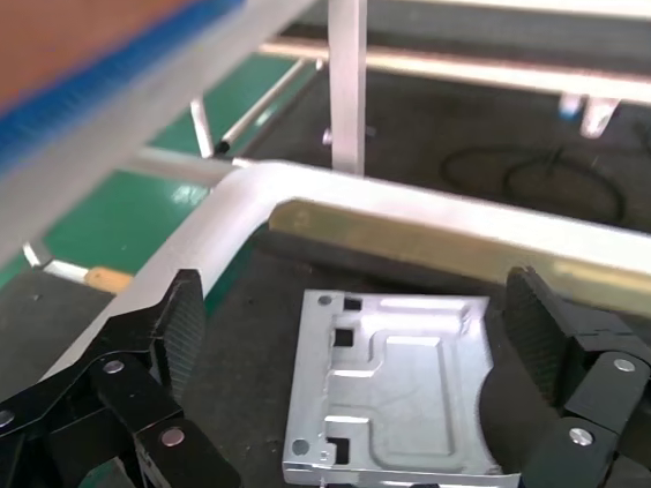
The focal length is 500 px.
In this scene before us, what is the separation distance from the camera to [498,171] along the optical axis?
1149mm

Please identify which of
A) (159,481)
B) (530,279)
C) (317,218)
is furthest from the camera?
(317,218)

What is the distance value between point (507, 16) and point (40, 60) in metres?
0.768

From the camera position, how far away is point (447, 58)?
0.740 m

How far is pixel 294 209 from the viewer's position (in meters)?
0.403

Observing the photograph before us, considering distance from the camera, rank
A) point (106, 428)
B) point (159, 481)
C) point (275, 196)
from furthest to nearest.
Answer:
point (275, 196), point (106, 428), point (159, 481)

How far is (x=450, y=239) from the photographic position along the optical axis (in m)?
0.372

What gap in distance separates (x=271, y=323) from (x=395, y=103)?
114.1 cm

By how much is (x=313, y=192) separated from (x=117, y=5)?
366mm

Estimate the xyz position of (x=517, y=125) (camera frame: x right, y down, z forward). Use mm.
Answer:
(487, -301, 1280)

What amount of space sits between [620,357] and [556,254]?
0.269m

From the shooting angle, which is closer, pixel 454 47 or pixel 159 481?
pixel 159 481

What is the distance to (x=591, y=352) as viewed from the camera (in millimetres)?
113

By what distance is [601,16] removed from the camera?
27.74 inches

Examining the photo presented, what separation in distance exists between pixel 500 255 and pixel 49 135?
0.305 m

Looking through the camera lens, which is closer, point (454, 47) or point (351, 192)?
point (351, 192)

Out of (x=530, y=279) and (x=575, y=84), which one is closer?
(x=530, y=279)

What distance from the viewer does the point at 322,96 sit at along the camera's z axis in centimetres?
143.5

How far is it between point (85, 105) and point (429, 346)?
0.238 meters

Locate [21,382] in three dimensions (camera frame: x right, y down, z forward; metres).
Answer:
(-0.492, 0.225, 0.799)

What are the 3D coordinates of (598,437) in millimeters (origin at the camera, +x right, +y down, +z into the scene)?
(46, 33, 83)

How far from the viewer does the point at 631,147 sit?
3.952 ft

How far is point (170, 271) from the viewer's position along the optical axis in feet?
1.368
